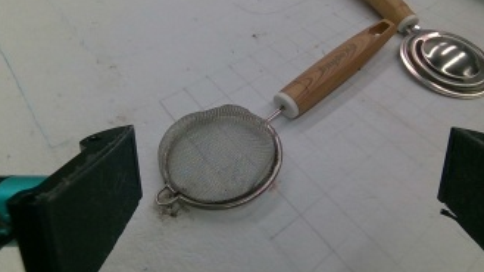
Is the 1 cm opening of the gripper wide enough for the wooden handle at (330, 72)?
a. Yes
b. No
b.
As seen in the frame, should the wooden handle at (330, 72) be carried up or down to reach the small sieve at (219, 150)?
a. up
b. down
b.
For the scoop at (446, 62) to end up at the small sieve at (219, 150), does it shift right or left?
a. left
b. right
a.
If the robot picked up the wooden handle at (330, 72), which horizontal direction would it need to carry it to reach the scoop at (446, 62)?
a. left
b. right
b.
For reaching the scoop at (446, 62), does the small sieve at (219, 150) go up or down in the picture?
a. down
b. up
b.
